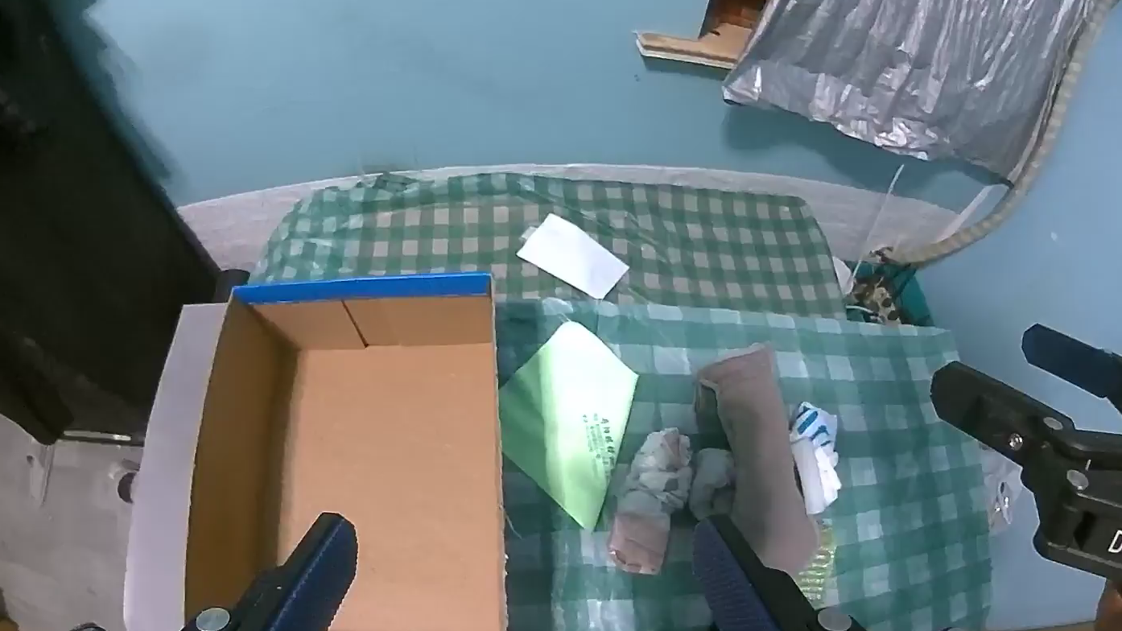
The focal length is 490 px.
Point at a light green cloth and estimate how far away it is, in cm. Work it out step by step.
Position in the image: (563, 410)
Edge pixels: (520, 367), (616, 456)
Size in the image = sqrt((616 - 520)^2 + (456 - 367)^2) = 131 px
True size ≈ 11.8 cm
Distance = focal length * true size / size in the image = 490 * 11.8 / 131 = 44.1 cm
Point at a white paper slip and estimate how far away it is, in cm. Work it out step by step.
Position in the image: (558, 246)
Edge pixels: (533, 233), (617, 281)
Size in the image = sqrt((617 - 533)^2 + (281 - 233)^2) = 97 px
True size ≈ 18.5 cm
Distance = focal length * true size / size in the image = 490 * 18.5 / 97 = 93.5 cm
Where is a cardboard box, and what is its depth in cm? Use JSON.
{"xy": [303, 398], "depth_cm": 43.4}
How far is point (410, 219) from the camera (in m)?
0.943
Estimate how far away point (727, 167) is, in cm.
93.5
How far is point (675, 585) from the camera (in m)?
0.379
